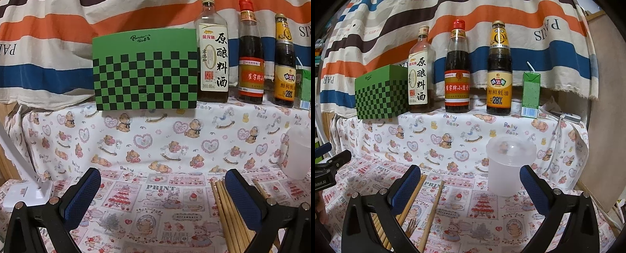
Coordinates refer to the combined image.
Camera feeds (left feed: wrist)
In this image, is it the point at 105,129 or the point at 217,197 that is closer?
the point at 217,197

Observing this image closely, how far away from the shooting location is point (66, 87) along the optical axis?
11.76 inches

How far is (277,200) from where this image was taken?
174 millimetres

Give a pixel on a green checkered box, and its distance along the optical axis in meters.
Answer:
(146, 69), 0.220 meters

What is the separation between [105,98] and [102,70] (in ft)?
0.166

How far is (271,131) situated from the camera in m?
0.254

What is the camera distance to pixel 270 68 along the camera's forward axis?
0.262 meters

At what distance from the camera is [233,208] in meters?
0.186

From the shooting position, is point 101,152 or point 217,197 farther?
point 101,152

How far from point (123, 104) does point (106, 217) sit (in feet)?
0.617

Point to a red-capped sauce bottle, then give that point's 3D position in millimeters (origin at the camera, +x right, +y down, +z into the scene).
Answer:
(250, 55), at (201, -152, 240)

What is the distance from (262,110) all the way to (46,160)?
554 millimetres

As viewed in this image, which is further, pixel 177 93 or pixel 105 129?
pixel 105 129

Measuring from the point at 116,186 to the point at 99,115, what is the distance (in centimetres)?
14.4

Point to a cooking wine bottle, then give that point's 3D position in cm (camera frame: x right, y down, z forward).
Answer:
[213, 50], at (11.1, -14.8, 24.3)

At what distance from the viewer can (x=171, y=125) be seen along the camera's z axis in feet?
0.883

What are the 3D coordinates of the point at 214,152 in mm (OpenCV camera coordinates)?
(122, 54, 282)

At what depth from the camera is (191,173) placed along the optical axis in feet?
0.978

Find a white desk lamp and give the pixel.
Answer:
[29, 192]

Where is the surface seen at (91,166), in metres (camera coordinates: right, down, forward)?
(-0.150, 0.092, 0.310)

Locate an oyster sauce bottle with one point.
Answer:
(284, 62)

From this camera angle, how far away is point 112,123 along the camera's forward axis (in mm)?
280
